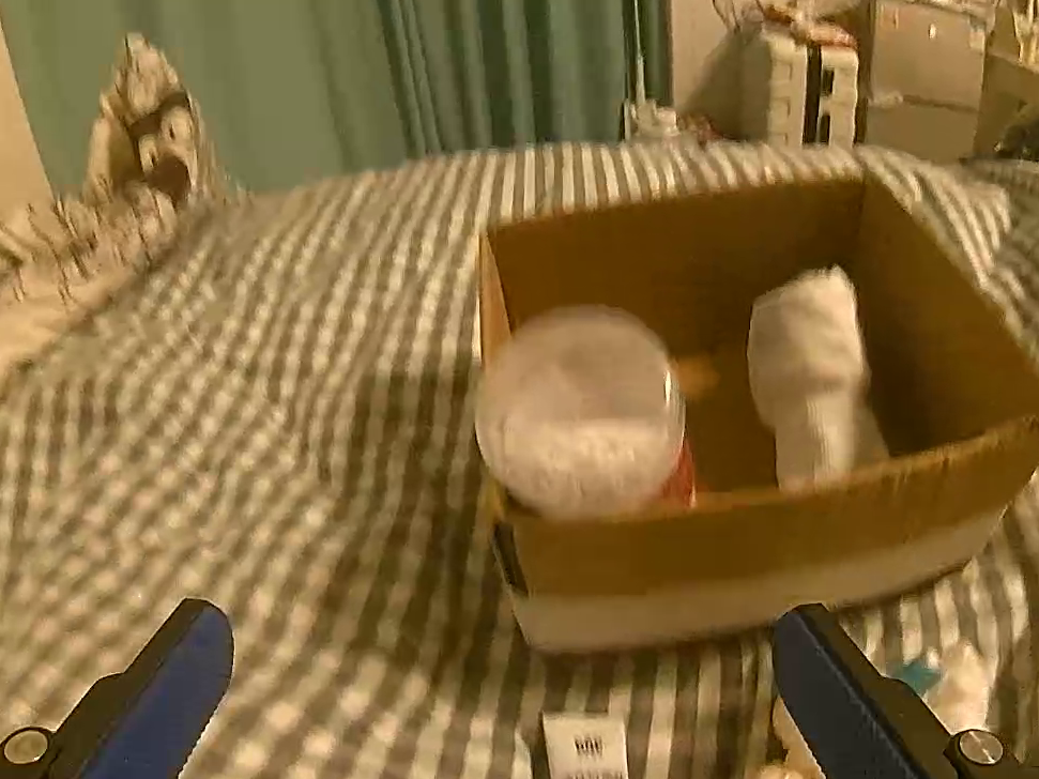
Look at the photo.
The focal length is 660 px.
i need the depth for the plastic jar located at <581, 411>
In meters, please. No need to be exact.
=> Looks like 0.20 m.
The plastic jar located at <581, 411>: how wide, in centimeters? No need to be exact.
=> That'd be about 7 cm.
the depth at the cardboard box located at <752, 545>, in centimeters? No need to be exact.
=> Around 20 cm.
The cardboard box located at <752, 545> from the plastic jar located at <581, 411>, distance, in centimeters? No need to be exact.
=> Around 7 cm.
